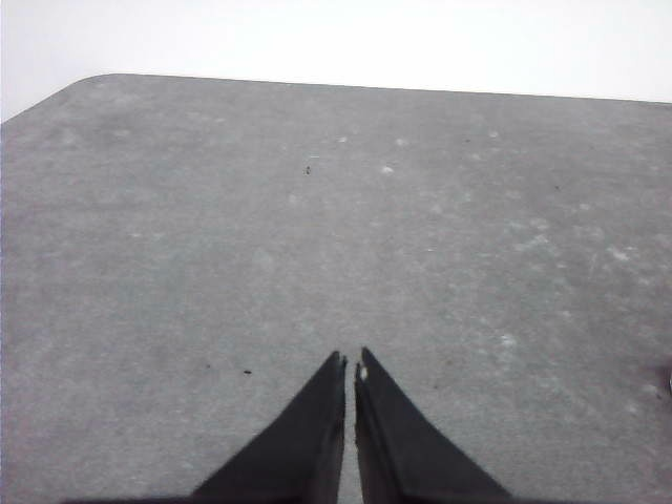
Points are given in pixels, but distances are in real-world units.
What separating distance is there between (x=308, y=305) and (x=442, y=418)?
0.110 metres

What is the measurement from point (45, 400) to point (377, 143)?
0.392 metres

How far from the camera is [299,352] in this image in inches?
10.69

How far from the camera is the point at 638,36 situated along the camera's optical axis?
25.29 inches

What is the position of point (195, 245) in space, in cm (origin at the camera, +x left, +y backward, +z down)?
(11.3, -35.2, -0.4)

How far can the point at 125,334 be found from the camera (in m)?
0.277

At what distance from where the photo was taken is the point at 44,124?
526 mm

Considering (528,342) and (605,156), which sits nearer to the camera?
(528,342)

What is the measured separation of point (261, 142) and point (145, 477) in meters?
0.374

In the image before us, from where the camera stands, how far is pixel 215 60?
2.211ft

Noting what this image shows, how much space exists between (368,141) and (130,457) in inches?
15.74

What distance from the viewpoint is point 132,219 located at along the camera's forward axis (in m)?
0.377

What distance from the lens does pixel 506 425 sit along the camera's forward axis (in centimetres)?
23.9

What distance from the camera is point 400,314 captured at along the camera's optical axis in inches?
11.86

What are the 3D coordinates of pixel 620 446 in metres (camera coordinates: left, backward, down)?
(-0.131, -0.232, 0.095)

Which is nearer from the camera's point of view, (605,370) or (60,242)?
(605,370)

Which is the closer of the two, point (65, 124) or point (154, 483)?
point (154, 483)

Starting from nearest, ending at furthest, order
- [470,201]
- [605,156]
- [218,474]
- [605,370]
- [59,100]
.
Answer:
1. [218,474]
2. [605,370]
3. [470,201]
4. [605,156]
5. [59,100]

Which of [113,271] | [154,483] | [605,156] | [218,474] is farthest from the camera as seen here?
[605,156]

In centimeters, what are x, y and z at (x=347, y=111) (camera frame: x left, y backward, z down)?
(0.3, -61.0, -17.8)

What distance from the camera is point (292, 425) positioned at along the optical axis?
3.40 inches

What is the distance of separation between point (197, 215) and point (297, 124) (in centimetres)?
22.5

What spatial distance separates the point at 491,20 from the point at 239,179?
424mm
